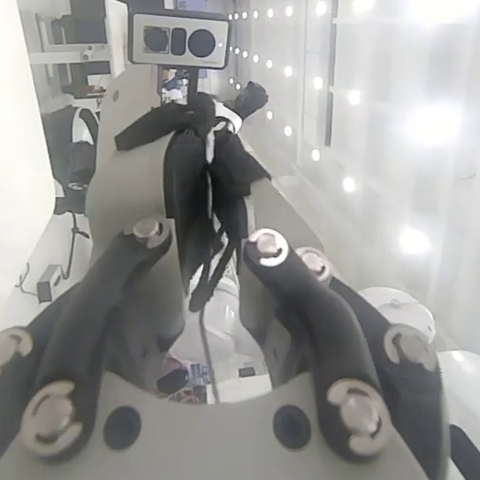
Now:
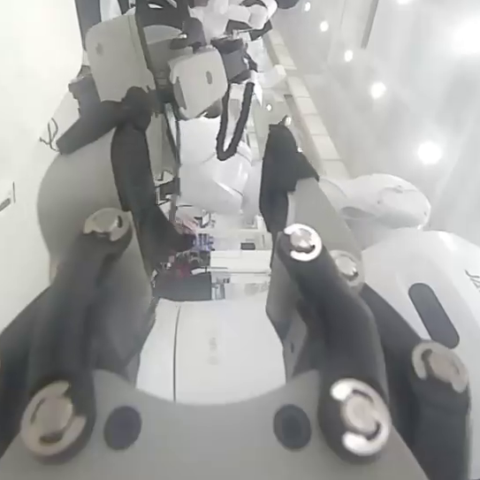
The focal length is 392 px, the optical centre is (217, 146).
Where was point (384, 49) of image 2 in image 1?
[347, 146]
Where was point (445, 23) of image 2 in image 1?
[396, 118]
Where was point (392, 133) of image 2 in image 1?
[373, 225]
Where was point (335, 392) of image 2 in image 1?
on the gripper
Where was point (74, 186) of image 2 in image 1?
moved
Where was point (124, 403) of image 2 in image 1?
on the gripper
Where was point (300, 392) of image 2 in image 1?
on the gripper
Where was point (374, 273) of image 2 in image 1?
hidden
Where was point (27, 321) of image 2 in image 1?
on the gripper
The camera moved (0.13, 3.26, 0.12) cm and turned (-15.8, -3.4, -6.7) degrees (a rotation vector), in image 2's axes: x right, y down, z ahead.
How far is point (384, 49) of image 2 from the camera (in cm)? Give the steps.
In image 1: (347, 146)
Lens distortion: small
With the camera's turn undone = (347, 146) rotated by (15.8, 3.4, 6.7) degrees = (384, 52)
Shift in y = 52 − 49 = 3 px, too small to triangulate
Depth by eye ≈ 601.0 cm
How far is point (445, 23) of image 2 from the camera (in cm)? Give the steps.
In image 1: (396, 118)
Lens distortion: small
With the camera's turn undone = (396, 118) rotated by (15.8, 3.4, 6.7) degrees = (444, 27)
Shift in y = 27 − 23 = 4 px, too small to triangulate
Depth by eye ≈ 506.8 cm
